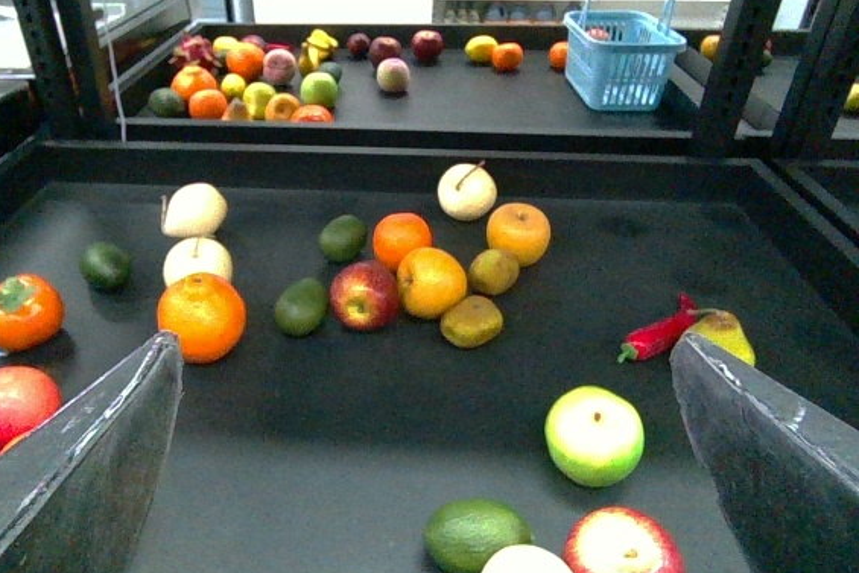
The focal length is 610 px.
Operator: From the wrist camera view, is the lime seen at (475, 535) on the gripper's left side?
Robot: Nope.
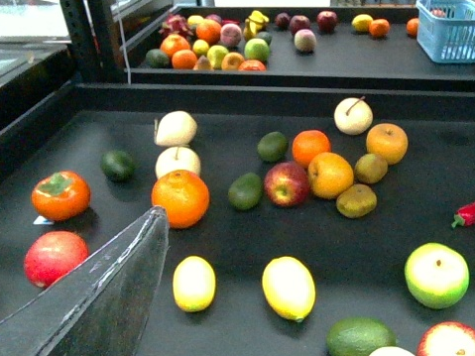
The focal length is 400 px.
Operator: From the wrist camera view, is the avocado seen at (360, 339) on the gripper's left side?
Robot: Nope.
